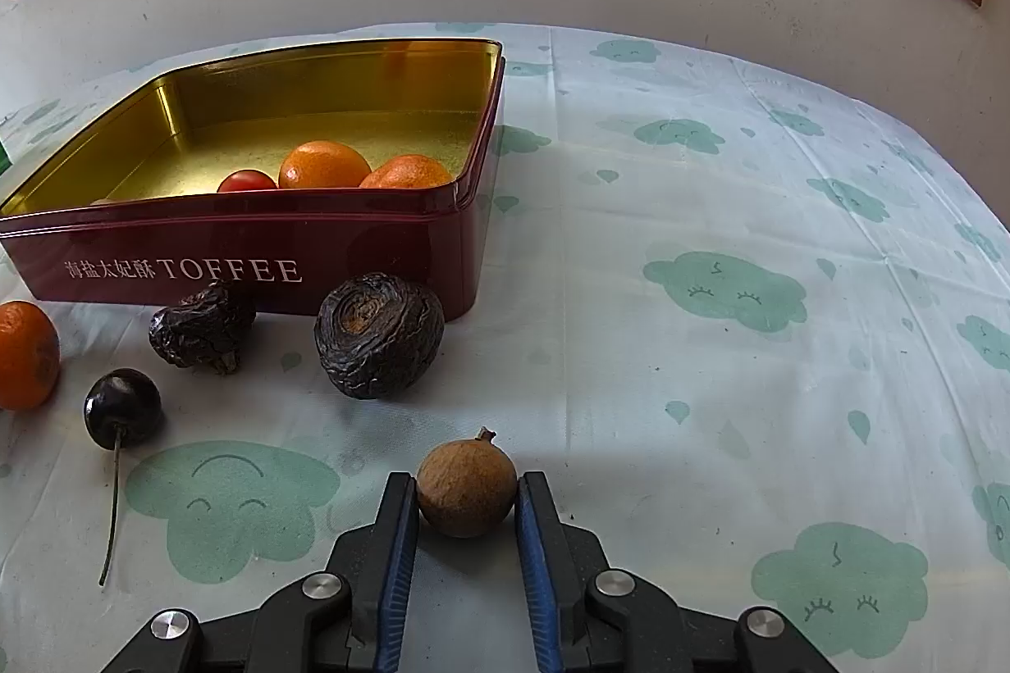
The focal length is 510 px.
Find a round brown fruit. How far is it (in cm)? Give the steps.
Location: (465, 479)
Opposite edges: (448, 441), (485, 532)
Apparent size = √((485 − 448)² + (532 − 441)²) = 98 px
Actual size ≈ 2.3 cm
Distance from the camera = focal length × actual size ÷ apparent size = 510 × 2.3 ÷ 98 = 12.0 cm
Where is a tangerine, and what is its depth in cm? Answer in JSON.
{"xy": [314, 165], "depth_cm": 18.9}
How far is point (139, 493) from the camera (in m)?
0.129
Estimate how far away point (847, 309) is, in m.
0.175
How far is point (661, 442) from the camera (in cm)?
13.9
